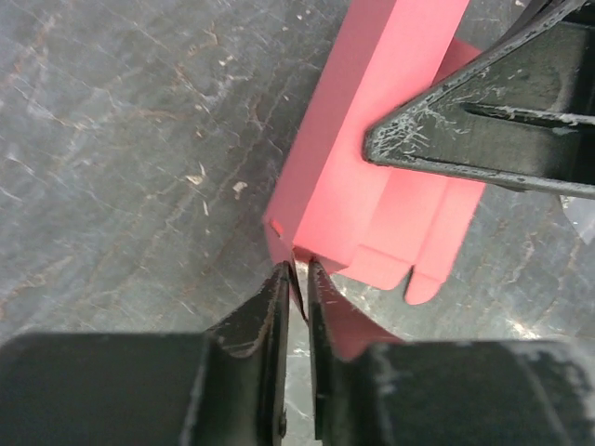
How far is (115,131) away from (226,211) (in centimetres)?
7.3

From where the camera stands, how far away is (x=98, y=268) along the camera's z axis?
0.189 metres

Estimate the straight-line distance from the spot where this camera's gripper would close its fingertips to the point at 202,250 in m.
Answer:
0.077

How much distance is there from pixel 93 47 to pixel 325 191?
0.532 feet

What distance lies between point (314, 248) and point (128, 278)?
0.115 metres

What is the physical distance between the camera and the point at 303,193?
5.41 inches

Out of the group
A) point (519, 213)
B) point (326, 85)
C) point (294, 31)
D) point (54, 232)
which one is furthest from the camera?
point (519, 213)

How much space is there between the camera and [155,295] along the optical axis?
195 millimetres

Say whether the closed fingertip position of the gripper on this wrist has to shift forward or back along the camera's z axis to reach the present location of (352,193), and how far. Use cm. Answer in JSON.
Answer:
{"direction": "back", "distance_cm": 1.8}

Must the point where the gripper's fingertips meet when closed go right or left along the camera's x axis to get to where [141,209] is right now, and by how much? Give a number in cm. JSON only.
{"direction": "left", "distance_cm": 8.5}

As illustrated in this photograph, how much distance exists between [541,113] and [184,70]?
0.180 metres

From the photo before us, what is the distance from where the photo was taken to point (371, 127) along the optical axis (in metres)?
0.127

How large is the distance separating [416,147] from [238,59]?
141 mm

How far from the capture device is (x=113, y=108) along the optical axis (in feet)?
0.645

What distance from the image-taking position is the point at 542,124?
0.122m

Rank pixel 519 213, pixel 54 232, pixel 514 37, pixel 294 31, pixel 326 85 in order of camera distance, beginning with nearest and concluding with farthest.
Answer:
pixel 514 37 → pixel 326 85 → pixel 54 232 → pixel 294 31 → pixel 519 213

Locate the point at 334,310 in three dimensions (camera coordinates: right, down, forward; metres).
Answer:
(0.008, 0.023, 0.095)

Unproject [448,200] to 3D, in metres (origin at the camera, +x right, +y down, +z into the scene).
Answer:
(0.097, -0.016, 0.243)

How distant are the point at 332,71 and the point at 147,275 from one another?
0.140m

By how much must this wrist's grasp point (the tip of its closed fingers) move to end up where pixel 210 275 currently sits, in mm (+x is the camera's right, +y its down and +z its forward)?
(-50, 9, 55)

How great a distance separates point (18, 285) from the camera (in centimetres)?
17.8

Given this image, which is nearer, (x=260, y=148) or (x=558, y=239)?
(x=260, y=148)

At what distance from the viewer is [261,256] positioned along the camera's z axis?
0.213 metres

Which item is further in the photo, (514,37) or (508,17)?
(508,17)

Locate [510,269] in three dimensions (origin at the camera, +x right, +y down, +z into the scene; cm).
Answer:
(15.0, 3.3, 26.2)

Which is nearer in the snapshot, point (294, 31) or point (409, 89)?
point (409, 89)

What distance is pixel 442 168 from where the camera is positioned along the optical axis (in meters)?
0.125
